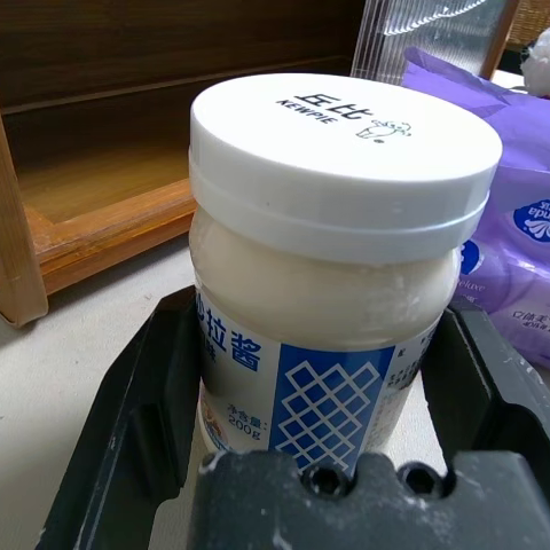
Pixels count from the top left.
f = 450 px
1. Across, is the white bottle bigger than 3 cm?
1. No
2. Yes
2
2. What length does the white bottle have?
1. 5.5 cm
2. 8.5 cm
2
3. Could you figure out which of the blue label at (x=544, y=220) and the white bottle is farther away?
1. the white bottle
2. the blue label
2
4. Measure how far the blue label at (x=544, y=220) and the white bottle at (x=340, y=188) are from each other.
1. 14.3 cm
2. 8.5 cm
3. 5.0 cm
1
